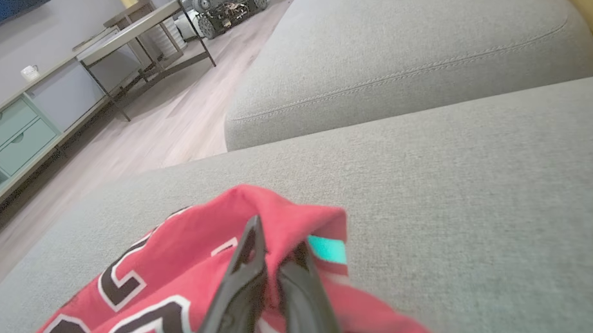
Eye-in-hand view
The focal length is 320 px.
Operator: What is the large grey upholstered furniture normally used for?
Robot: It is normally used for sitting or reclining.
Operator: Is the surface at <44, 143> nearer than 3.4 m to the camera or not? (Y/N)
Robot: Y
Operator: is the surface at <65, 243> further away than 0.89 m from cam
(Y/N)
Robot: N
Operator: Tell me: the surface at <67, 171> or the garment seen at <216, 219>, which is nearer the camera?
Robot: The garment seen at <216, 219>
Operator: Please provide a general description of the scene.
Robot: A gripper is holding a bunched-up red garment with black and white markings above a grey upholstered surface. Behind it is a room with a pale wood-look floor, a desk, and a low cabinet with teal drawers along the left side. A wheeled machine is partly visible at the top of the view.
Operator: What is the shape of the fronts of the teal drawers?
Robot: Rectangular
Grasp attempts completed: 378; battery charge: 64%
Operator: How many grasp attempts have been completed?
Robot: 378 grasp attempts
